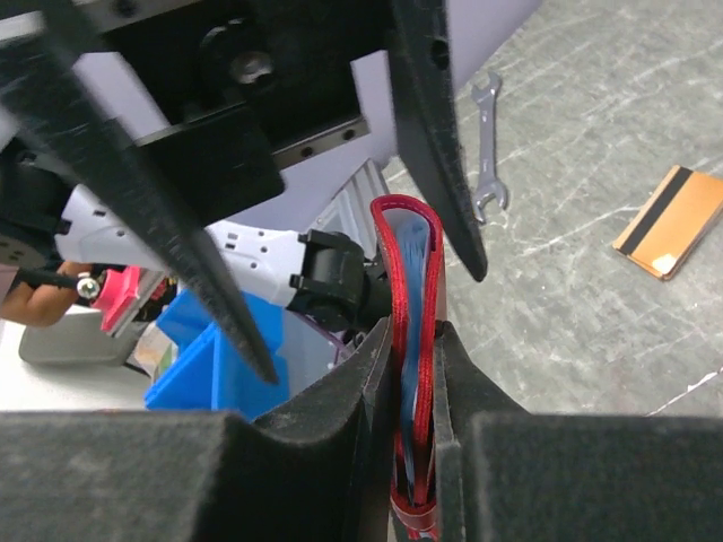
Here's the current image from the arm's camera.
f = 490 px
How long is the orange-gold black-striped credit card at (691, 198) in actual size? Tell me briefly. About 9.0cm, I think.
